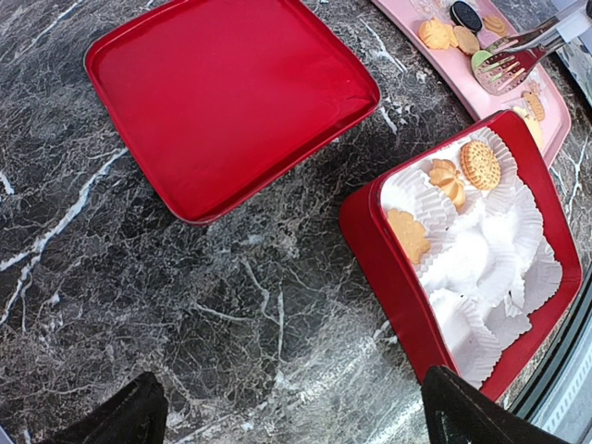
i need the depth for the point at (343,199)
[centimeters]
23.0

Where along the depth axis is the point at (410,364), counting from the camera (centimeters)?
22.1

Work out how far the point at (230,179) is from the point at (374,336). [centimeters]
15.3

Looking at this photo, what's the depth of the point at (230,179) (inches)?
8.4

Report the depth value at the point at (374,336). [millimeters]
219

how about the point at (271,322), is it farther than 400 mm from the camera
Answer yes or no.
No

